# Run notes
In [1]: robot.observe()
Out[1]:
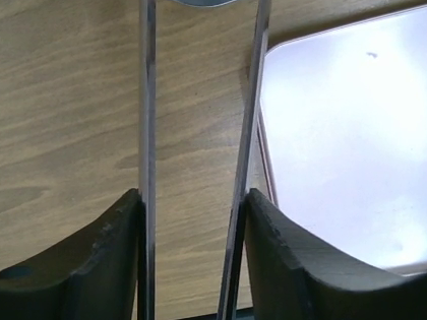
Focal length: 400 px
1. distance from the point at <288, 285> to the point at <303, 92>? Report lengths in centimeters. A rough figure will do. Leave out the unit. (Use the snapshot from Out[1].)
17
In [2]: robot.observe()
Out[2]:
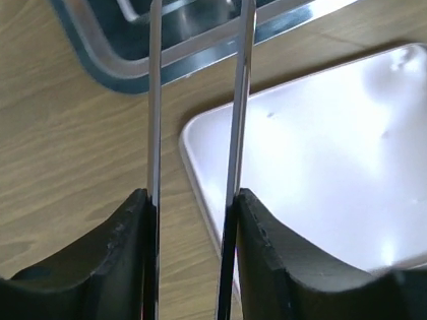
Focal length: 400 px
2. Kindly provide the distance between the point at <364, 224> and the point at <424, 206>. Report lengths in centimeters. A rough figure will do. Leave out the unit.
5
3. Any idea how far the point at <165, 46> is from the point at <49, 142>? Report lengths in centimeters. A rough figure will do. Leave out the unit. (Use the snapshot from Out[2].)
11
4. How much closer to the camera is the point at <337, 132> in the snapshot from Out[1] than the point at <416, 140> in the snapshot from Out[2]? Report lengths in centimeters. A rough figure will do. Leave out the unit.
5
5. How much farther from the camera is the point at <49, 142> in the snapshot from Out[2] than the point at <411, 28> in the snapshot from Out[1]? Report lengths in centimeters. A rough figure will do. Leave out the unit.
7
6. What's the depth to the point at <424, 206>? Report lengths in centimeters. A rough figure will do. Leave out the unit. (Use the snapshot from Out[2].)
31
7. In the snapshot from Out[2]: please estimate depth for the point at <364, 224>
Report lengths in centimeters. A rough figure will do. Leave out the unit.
32
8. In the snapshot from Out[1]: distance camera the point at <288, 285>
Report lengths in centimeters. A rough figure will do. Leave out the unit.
8
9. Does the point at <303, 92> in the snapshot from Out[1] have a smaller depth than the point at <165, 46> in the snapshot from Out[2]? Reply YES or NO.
YES
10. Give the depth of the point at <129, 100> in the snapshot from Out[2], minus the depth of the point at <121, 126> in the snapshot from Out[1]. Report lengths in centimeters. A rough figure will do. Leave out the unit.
4
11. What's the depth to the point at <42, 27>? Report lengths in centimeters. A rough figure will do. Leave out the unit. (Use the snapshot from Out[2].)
26
